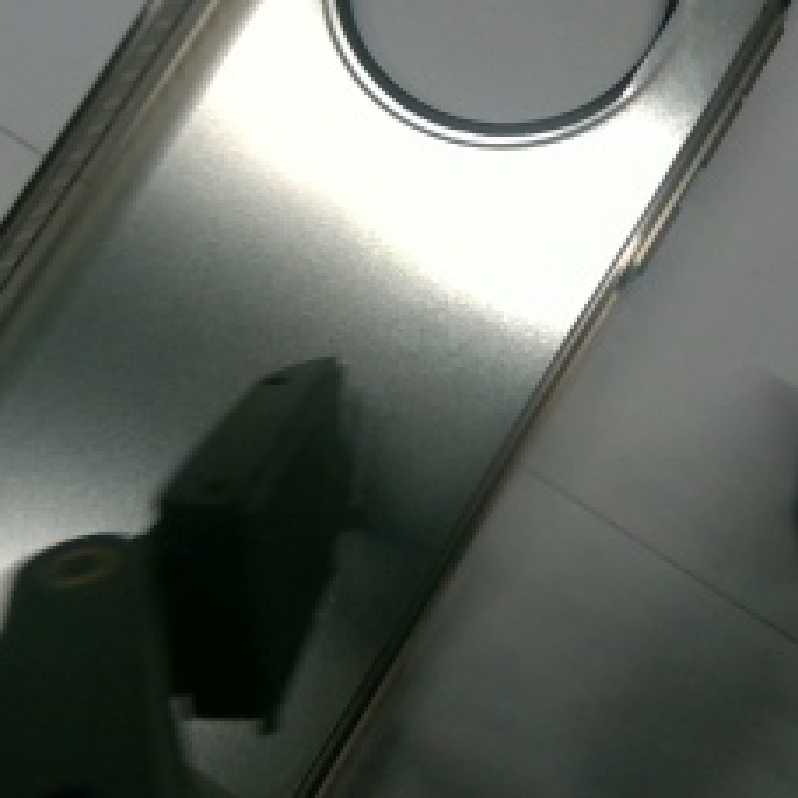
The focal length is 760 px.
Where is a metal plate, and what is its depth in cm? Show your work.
Position in the image: (267, 222)
Opposite edges: (65, 139), (523, 430)
Size in pixels = √((523 − 65)² + (430 − 139)²) = 543 px
True size ≈ 8.4 cm
Distance = focal length × true size ÷ size in pixels = 760 × 8.4 ÷ 543 = 11.8 cm
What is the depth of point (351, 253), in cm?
11.4
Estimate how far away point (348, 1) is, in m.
0.120
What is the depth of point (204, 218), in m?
0.116
